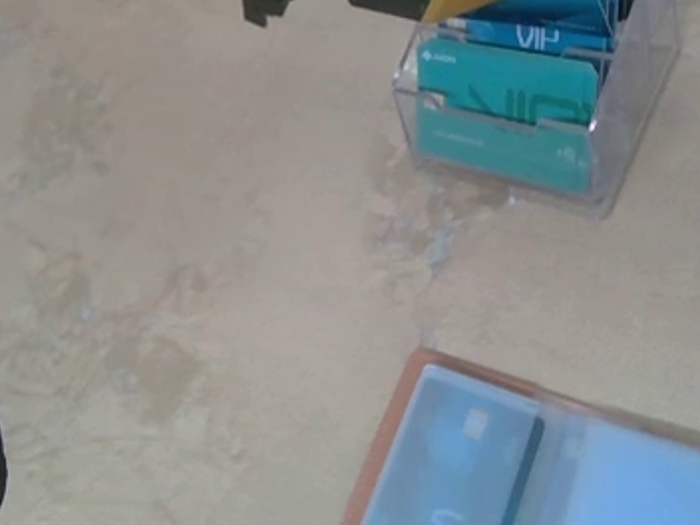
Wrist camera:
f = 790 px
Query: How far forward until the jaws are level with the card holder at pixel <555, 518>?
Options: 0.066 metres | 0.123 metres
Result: 0.123 metres
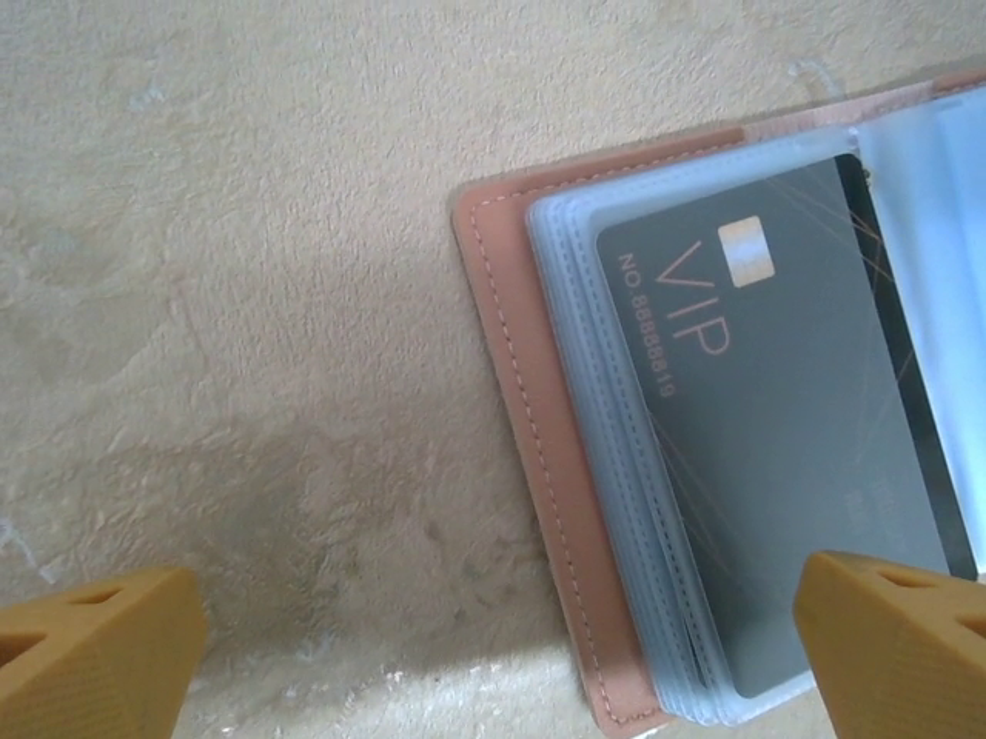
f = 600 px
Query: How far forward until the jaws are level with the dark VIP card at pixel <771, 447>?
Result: 0.020 metres
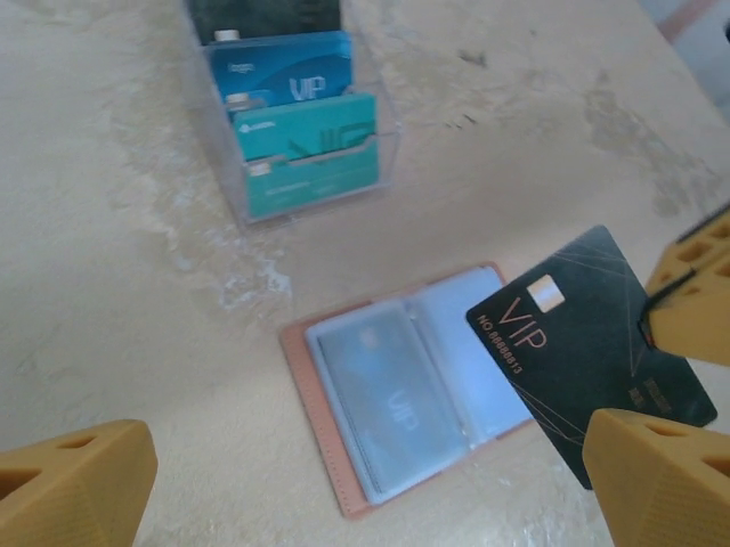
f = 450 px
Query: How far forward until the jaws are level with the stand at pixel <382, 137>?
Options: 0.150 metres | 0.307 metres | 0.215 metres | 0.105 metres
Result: 0.215 metres
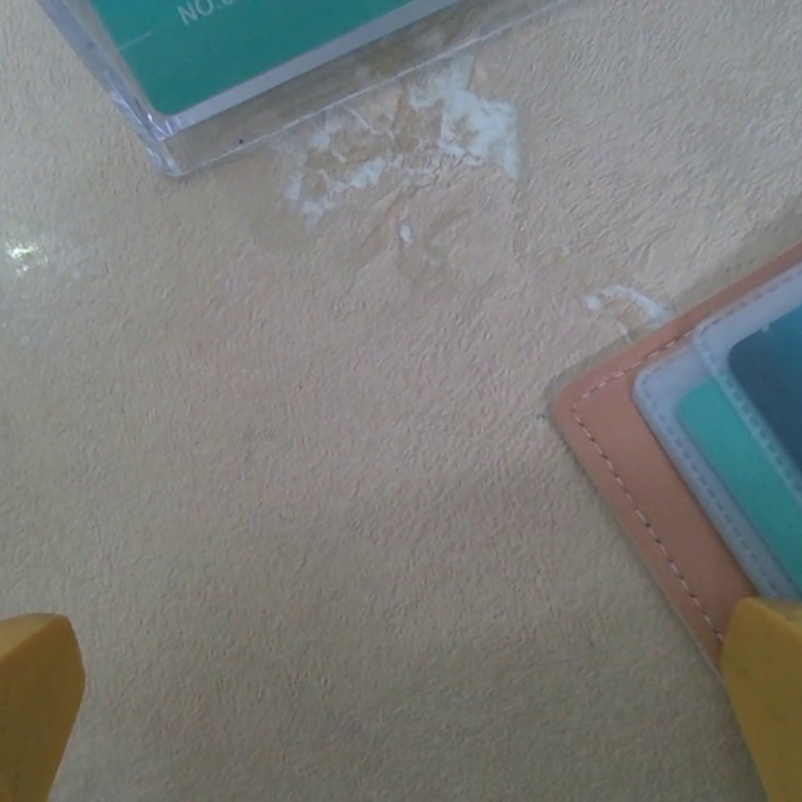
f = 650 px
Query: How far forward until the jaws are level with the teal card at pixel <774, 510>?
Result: 0.007 metres
